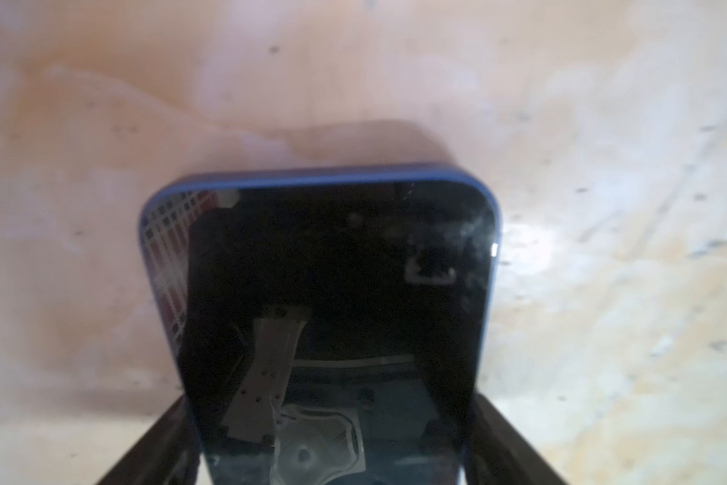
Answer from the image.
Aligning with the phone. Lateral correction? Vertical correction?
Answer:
0.1 centimetres left, 4.7 centimetres up.
